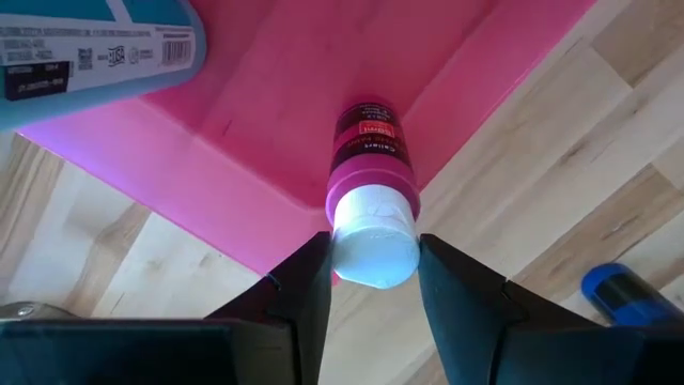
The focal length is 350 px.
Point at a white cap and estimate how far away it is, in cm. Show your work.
Pixel: (376, 252)
Endpoints: (375, 185), (375, 287)
Size in pixels = 287 - 185 = 102 px
Real size ≈ 3.2 cm
Distance from the camera = focal length * real size / size in pixels = 350 * 3.2 / 102 = 11.0 cm
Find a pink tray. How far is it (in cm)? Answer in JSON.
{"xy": [212, 148], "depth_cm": 20.4}
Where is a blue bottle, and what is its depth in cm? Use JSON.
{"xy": [93, 52], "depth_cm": 9.7}
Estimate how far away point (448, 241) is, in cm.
22.7
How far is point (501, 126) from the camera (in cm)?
19.6
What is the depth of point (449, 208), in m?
0.22
